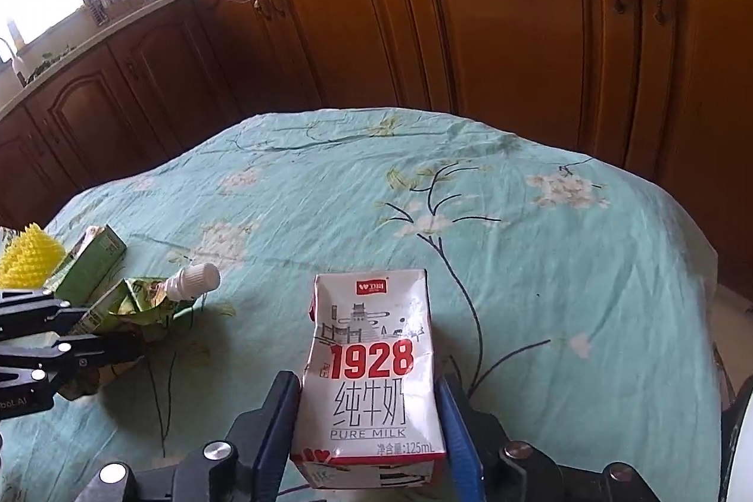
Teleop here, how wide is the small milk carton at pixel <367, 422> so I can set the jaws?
I'd estimate 4.2 centimeters.
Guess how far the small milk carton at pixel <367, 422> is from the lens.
It's roughly 10.1 centimeters from the lens.
